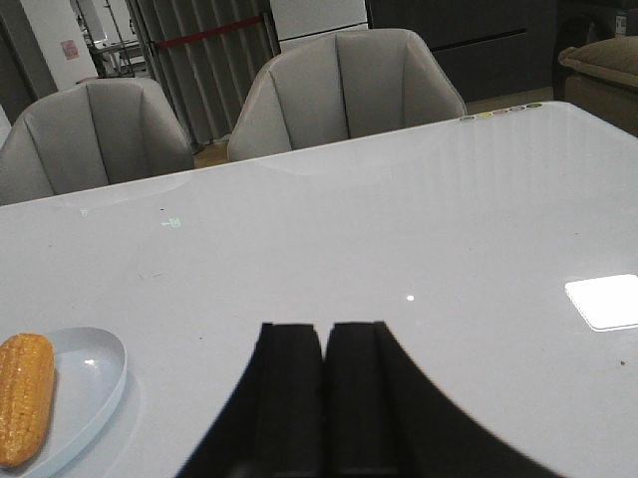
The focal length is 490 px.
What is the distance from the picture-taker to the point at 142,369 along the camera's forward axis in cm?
42.4

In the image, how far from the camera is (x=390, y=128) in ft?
3.400

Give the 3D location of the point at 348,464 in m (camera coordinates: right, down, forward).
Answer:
(0.005, 0.036, 0.075)

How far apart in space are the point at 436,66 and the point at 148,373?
2.665 ft

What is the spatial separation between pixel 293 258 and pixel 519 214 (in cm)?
24.9

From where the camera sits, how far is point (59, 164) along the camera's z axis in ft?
4.023

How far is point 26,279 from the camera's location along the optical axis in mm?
638

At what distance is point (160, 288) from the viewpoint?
54.4 centimetres

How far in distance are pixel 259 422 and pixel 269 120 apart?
100.9cm

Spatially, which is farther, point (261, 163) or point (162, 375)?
point (261, 163)

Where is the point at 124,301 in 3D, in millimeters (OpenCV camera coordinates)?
(-208, 80, 536)

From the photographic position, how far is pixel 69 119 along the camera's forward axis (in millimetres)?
1229

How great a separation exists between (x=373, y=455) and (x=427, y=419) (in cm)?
1.0

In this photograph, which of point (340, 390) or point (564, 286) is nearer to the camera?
point (340, 390)

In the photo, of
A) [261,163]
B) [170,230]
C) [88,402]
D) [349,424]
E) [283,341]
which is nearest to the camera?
[349,424]

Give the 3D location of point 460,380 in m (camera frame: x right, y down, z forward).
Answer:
(0.100, 0.106, 0.341)

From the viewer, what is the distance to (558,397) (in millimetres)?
312

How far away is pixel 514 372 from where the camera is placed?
1.108ft

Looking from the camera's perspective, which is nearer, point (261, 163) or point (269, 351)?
point (269, 351)

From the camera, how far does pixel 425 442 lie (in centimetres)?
7.1

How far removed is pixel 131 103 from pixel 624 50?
4.277 feet

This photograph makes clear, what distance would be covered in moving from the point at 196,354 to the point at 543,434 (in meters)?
0.274

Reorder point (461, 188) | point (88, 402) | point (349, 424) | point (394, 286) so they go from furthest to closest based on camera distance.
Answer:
point (461, 188)
point (394, 286)
point (88, 402)
point (349, 424)
